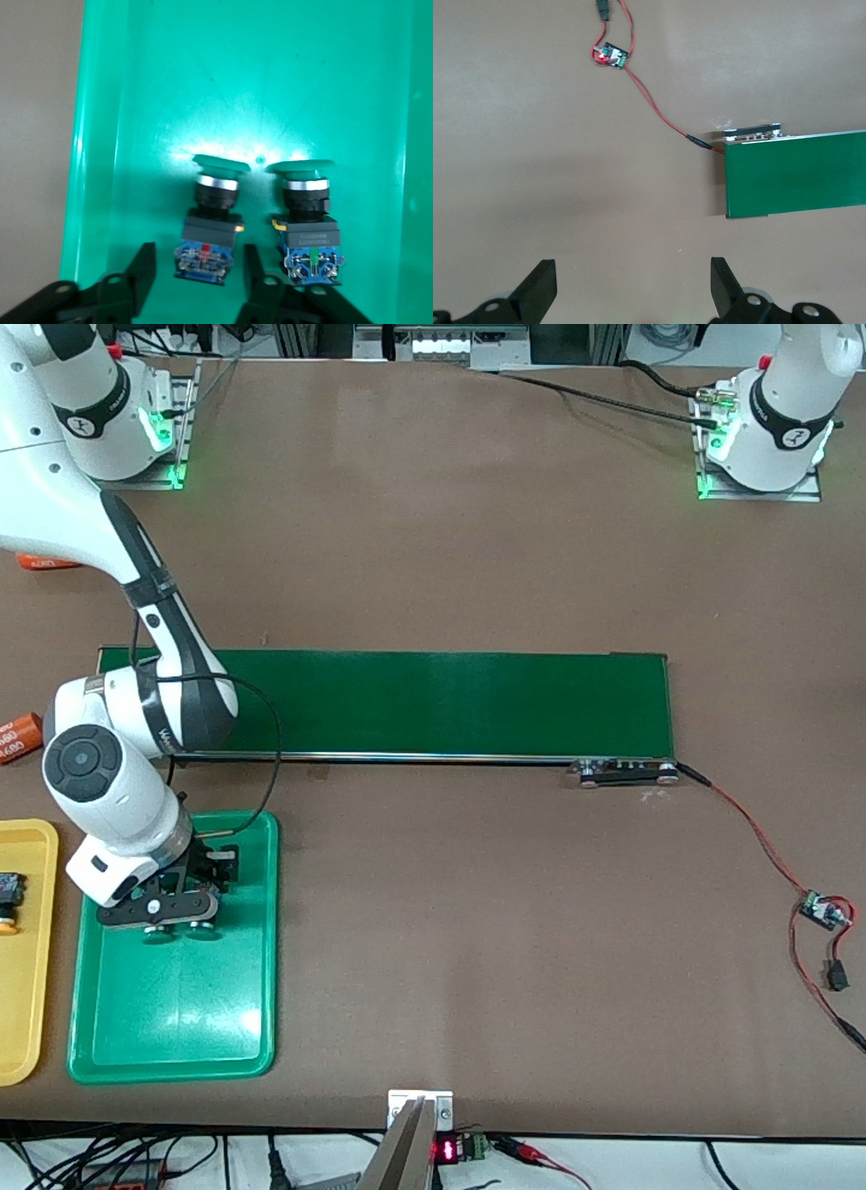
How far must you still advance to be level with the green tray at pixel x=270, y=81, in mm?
42 mm

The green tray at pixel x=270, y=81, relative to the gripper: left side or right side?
right

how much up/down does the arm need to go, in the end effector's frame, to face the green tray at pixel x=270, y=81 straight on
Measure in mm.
116 mm up

